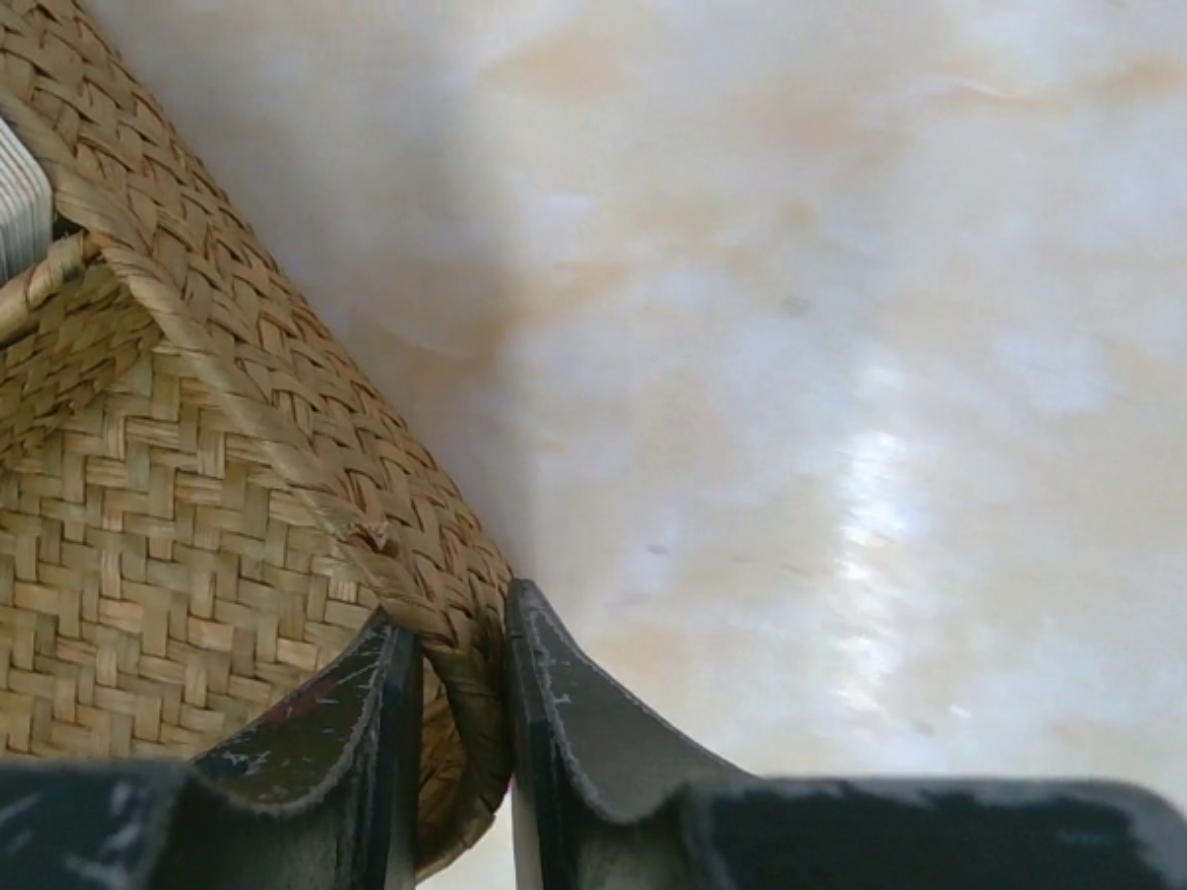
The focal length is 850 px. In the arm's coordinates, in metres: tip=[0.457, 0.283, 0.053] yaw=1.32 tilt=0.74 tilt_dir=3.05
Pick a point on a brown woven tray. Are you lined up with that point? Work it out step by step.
Brown woven tray: pixel (99, 526)
Where the gripper would land if lowered vertically: (491, 556)
Error right in the picture ≈ -0.073 m
Error up in the picture ≈ 0.008 m
Picture right, in the arm's axes = (cos(yaw), sin(yaw)) = (cos(1.32), sin(1.32)) = (0.248, 0.969)
Picture up, in the arm's axes = (-sin(yaw), cos(yaw)) = (-0.969, 0.248)
Move = error right * picture right + error up * picture up = -0.073 * (0.248, 0.969) + 0.008 * (-0.969, 0.248) = (-0.026, -0.069) m
Target = tip + move = (0.457, 0.283) + (-0.026, -0.069) = (0.431, 0.214) m
Distance to move = sqrt((-0.026)^2 + (-0.069)^2) = 0.074 m
Lined up (within 0.02 m)? 0.074 >= 0.02, so no
